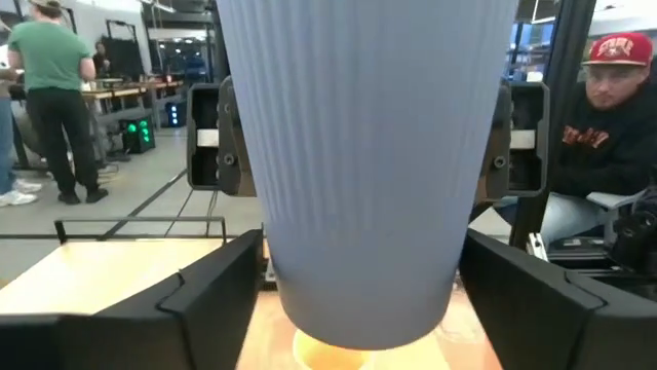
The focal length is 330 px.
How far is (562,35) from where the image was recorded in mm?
450

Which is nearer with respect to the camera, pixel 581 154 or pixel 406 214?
pixel 406 214

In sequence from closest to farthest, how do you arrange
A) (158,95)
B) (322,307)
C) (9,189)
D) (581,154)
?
(322,307) → (581,154) → (9,189) → (158,95)

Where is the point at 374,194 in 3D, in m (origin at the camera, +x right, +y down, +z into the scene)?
(0.009, 0.001, 0.068)

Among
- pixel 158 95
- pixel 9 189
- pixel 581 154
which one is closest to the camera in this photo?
pixel 581 154

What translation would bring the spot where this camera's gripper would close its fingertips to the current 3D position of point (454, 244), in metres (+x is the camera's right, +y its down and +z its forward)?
(0.021, -0.005, -0.026)

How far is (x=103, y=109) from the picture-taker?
13.874 ft

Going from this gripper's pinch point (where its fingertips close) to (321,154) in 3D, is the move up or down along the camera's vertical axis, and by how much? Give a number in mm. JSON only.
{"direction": "up", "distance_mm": 26}

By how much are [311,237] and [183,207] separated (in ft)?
10.29

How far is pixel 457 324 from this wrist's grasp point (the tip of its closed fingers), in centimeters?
47.1

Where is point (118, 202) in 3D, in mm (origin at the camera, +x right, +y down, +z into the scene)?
(-1905, 133, 2955)

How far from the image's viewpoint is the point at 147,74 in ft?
15.90

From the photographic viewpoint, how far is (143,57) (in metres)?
4.77

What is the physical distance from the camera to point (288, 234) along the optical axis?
0.08 meters

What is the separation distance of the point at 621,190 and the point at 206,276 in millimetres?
1703

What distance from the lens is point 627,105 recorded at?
1285mm

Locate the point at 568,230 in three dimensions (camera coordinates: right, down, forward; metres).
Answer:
(1.029, 0.185, 1.429)

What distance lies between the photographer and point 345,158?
6.5 centimetres

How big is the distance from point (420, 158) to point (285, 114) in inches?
1.10

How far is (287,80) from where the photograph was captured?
62mm

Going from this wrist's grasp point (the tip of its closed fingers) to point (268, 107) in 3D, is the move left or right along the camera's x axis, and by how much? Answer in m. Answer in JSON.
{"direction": "left", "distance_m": 0.023}

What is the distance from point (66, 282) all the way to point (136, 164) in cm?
425.7

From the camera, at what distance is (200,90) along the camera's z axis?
176 mm

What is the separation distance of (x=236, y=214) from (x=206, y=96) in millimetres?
2758

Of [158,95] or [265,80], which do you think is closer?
[265,80]

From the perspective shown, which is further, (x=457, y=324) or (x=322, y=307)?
(x=457, y=324)
